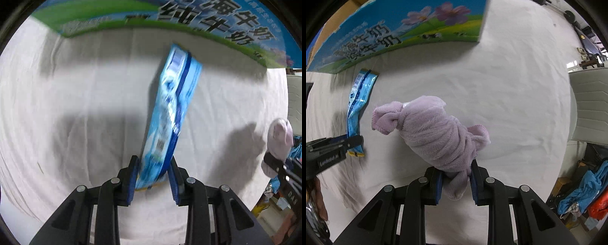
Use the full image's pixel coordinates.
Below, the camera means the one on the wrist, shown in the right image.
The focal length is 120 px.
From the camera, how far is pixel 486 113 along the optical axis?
0.117 meters

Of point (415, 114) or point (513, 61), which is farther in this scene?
point (513, 61)

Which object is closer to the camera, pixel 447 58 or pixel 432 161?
pixel 432 161

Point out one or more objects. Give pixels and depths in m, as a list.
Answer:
- white sheet [513, 94]: 0.112 m

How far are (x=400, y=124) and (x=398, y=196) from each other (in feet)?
0.171

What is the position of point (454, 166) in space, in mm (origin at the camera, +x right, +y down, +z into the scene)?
(-1, 29, 85)

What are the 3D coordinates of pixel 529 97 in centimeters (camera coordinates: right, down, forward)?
(8.3, -3.5, 11.1)

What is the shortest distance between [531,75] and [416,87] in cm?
13.5

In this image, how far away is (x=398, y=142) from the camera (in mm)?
127

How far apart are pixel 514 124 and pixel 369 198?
0.272 metres

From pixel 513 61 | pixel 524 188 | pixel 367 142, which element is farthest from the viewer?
pixel 367 142

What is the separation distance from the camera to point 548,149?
0.389 ft

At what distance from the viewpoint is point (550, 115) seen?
11.2 cm

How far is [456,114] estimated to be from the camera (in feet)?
0.389

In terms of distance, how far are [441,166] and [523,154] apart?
98 millimetres

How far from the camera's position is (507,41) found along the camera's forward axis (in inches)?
4.09

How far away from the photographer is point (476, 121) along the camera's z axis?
11.8 centimetres

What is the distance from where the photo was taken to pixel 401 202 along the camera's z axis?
64 millimetres
